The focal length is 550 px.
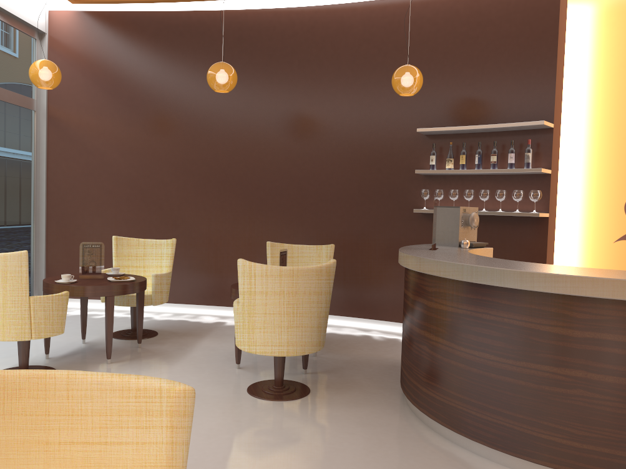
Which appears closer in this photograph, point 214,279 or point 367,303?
point 367,303

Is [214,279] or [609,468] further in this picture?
[214,279]

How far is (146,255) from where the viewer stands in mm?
6085

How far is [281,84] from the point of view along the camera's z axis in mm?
6750

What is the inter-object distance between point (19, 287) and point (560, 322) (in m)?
3.56

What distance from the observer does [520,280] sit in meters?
2.89

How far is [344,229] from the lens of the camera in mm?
6591

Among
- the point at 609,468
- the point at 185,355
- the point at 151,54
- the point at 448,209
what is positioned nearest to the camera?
the point at 609,468

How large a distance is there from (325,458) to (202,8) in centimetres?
590

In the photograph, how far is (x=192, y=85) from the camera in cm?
695

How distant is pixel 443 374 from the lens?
133 inches

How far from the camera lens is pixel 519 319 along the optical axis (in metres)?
2.95

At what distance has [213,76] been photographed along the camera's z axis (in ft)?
17.4

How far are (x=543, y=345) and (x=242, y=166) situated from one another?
475 cm

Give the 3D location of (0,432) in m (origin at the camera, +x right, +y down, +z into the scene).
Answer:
(-0.72, 0.45, 1.27)

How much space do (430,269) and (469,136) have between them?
2.94 m

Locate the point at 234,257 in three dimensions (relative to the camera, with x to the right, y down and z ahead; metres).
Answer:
(-0.98, 0.29, 6.96)

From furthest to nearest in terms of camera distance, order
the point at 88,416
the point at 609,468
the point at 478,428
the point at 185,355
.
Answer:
1. the point at 185,355
2. the point at 478,428
3. the point at 609,468
4. the point at 88,416

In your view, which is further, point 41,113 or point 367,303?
point 41,113

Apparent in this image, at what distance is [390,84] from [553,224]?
2.35 meters

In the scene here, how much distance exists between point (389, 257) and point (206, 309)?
97.8 inches

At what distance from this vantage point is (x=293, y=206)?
678 centimetres

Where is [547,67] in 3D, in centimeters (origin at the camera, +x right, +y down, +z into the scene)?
(228, -163, 540)
